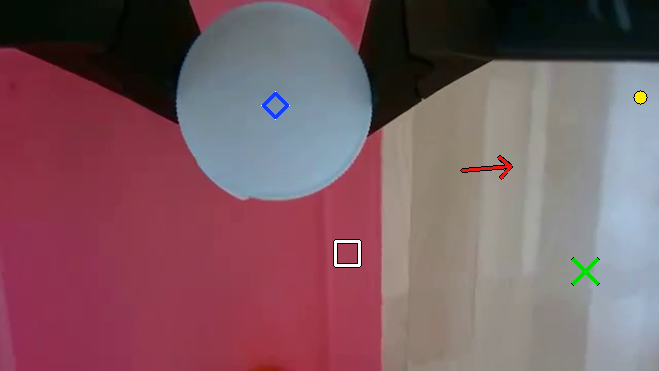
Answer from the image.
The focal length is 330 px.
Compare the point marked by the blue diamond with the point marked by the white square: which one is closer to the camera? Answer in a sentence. The point marked by the blue diamond is nearer.
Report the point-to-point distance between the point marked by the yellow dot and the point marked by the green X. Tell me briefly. Approximately 12.1 cm.
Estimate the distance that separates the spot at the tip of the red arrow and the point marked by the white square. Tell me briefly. Just about 11.6 cm.
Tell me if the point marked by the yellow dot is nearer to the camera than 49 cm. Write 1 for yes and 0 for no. 1
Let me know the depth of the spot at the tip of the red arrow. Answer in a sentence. Its depth is about 20.8 cm.
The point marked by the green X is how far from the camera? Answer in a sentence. Its depth is about 22.9 cm.
